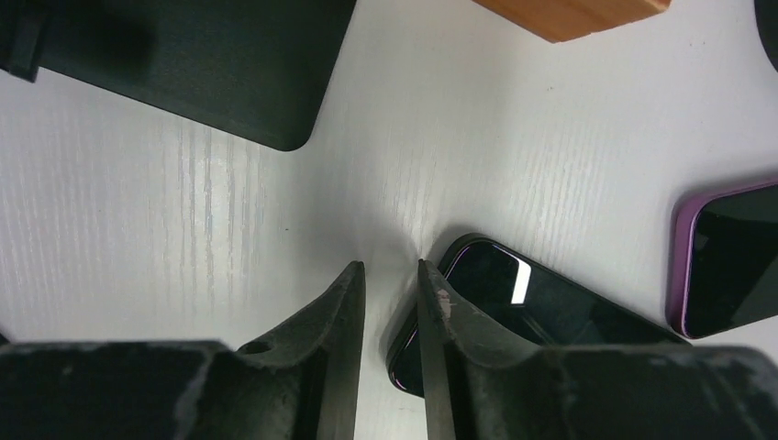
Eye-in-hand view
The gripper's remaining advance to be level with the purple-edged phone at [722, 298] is 0.008 metres.
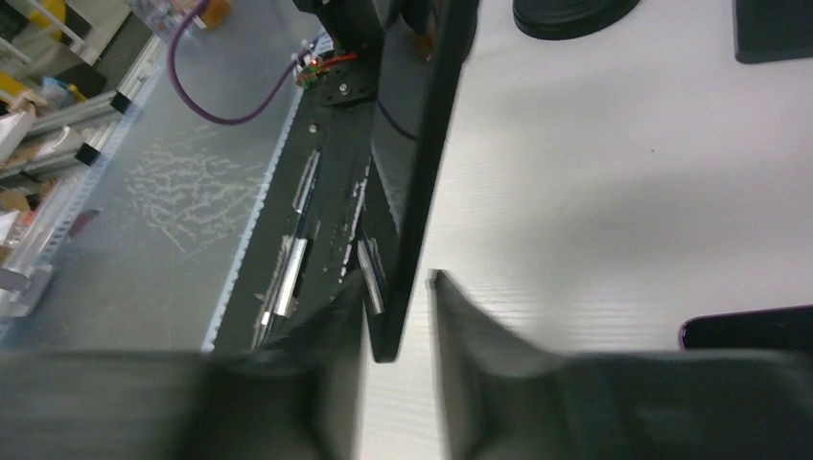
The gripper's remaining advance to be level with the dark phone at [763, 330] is 0.006 metres.
